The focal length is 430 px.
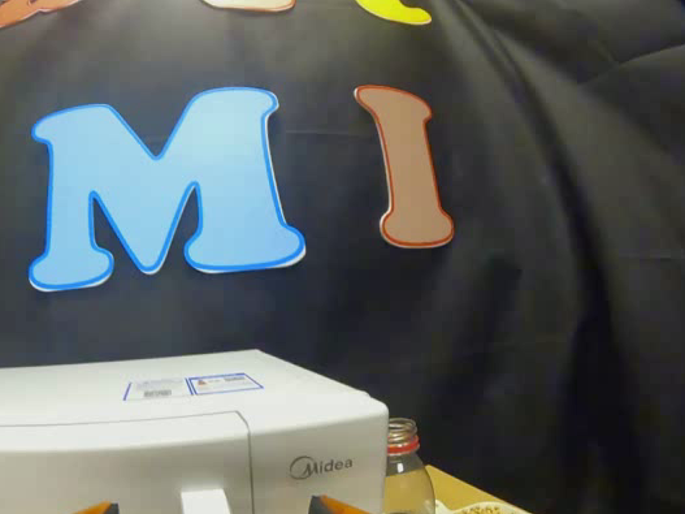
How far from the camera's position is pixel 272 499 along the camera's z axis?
0.525 ft

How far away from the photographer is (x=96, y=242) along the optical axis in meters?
0.45

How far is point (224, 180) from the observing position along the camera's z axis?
51.1 cm

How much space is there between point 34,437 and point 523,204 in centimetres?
75.1

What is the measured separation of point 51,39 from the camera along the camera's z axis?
0.51m

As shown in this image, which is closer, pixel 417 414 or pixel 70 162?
pixel 70 162

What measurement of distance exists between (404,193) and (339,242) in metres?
0.14

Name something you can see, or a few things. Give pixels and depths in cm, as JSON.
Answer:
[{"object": "microwave", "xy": [47, 478], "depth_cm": 12.5}]

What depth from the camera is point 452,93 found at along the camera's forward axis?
72.6 cm

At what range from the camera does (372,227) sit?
587 millimetres

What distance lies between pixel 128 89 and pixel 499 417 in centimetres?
80.0

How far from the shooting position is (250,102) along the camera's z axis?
1.821 ft

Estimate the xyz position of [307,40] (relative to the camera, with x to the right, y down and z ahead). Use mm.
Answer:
(-25, -428, 648)

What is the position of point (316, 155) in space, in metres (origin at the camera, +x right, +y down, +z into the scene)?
(-0.028, -0.159, 0.570)

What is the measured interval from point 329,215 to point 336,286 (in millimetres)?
107

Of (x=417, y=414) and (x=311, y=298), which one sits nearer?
(x=311, y=298)

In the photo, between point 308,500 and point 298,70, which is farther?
point 298,70

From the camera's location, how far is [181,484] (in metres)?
0.15
